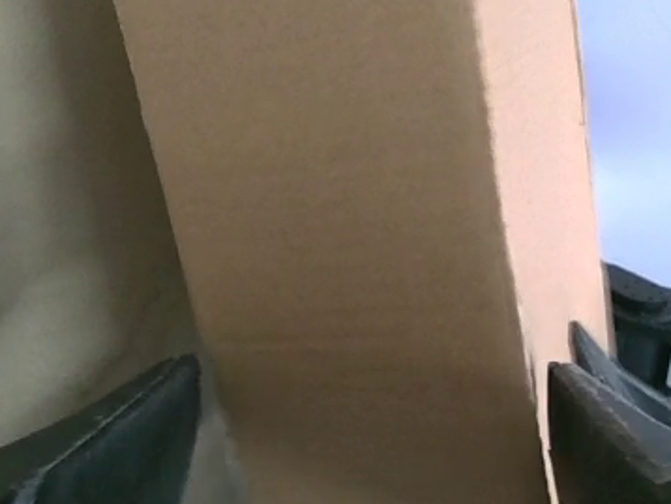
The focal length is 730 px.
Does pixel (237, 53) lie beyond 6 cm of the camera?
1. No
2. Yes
2
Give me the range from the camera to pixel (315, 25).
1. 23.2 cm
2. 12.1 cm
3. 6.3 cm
2
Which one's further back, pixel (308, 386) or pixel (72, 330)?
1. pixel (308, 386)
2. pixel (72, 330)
2
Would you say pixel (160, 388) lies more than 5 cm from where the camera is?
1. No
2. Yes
2
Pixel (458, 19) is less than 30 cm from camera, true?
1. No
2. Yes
2
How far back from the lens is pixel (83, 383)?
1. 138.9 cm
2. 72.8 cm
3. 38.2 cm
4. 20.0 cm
4
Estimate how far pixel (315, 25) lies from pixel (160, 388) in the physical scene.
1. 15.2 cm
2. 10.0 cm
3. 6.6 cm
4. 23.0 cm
3
